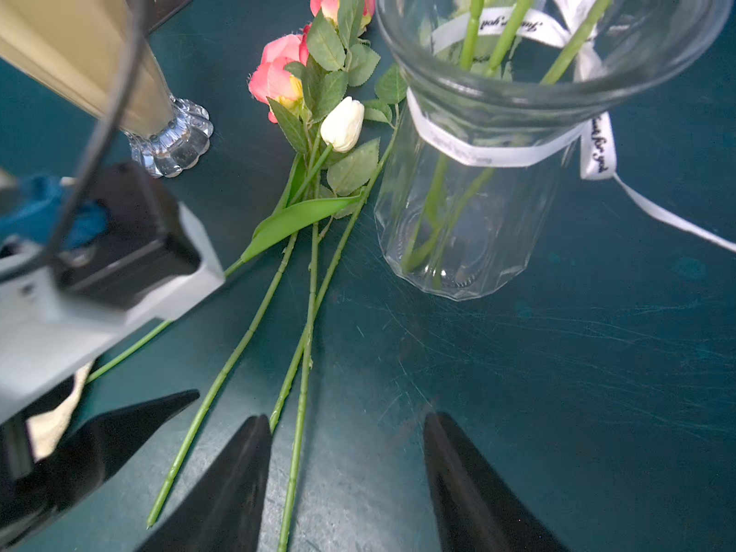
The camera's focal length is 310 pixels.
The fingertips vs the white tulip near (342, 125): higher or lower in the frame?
Lower
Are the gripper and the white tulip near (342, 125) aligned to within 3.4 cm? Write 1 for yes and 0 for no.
0
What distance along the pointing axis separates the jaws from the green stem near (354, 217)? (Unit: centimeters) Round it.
Around 20 cm
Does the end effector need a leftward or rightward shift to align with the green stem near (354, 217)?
Right
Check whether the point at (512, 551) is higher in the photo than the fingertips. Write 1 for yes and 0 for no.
0
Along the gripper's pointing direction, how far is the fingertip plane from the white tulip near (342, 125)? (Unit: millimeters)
Around 235 mm
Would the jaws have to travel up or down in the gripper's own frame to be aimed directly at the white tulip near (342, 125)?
Up
